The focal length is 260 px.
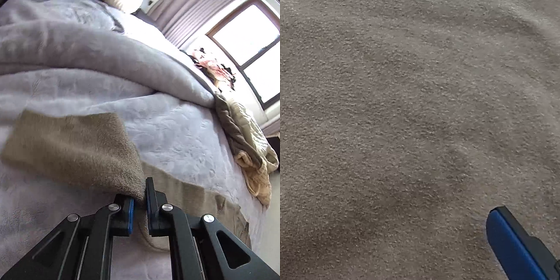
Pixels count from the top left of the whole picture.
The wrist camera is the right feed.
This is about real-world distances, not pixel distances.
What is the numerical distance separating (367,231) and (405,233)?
0.026 m

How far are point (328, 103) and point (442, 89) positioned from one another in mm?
85

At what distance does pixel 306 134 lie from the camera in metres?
0.177

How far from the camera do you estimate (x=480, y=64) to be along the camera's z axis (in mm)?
201

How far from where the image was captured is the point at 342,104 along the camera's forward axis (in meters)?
0.183

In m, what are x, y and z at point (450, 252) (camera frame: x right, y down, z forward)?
(0.024, 0.079, 0.173)

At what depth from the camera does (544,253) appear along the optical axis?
82mm

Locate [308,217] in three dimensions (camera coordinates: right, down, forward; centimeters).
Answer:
(-7.6, 5.4, 16.4)

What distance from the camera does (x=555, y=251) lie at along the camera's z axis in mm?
183

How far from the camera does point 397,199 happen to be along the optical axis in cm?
17.6

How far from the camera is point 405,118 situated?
0.610 feet

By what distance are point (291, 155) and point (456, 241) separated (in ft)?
0.436

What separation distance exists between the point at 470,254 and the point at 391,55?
0.159 meters

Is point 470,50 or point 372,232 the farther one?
point 470,50

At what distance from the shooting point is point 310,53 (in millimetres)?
188

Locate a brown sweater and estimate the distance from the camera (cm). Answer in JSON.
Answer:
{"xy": [424, 100], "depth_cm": 18.9}
